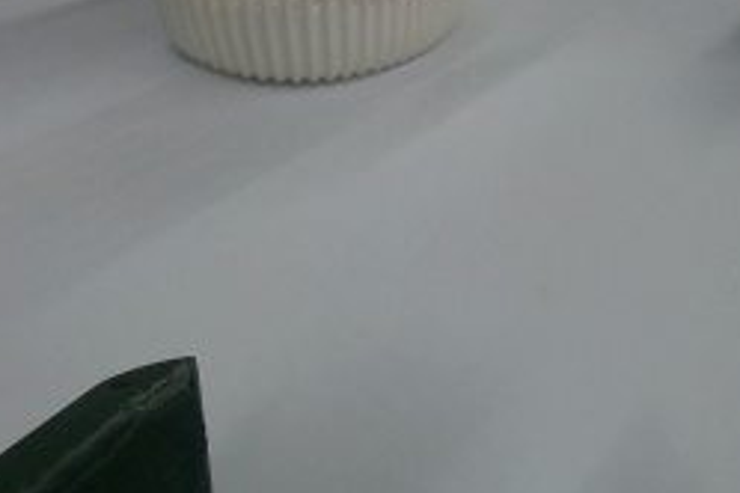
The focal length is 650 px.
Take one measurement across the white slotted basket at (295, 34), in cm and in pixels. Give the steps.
Real span: about 12.5 cm
Edges: (167, 32), (450, 32)
Apparent span = 450 - 167 = 283 px
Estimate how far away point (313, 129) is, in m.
0.257
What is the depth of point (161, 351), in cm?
17.7
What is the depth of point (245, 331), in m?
0.184
